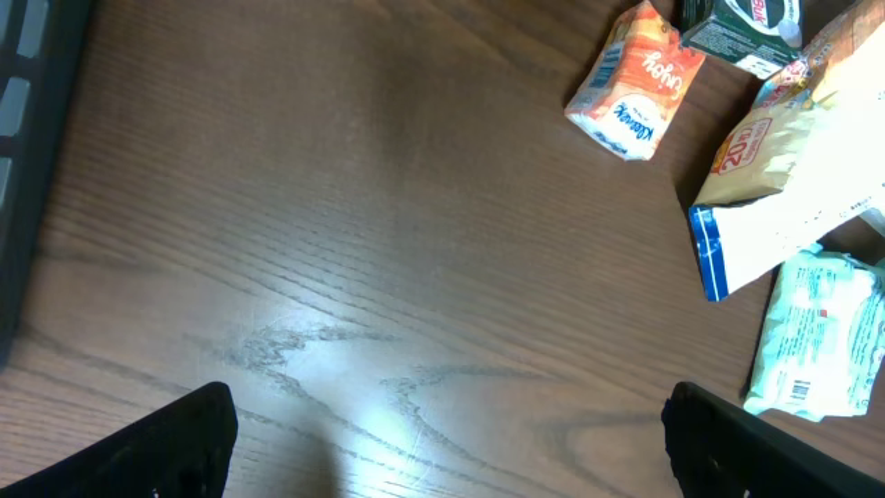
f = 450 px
Operator: Side of the dark green Zam-Buk box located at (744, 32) with respect to the end effector: left or right?
A. left
B. right
Robot: B. right
Operator: what sideways move puts the gripper in line with the packet located at (625, 103)?
A. 98mm to the right
B. 98mm to the left
Robot: A. 98mm to the right
Operator: camera image wise should i go up or down to be aiming at the packet located at (625, 103)
A. down
B. up
Robot: B. up
Operator: Teleop check — nudging the hand 87mm forward, would it still be short of the packet located at (625, 103)?
A. Yes
B. No
Robot: A. Yes
Operator: Approach-axis distance from fingertips to the dark green Zam-Buk box, please.
A. 94mm
B. 194mm
Robot: B. 194mm
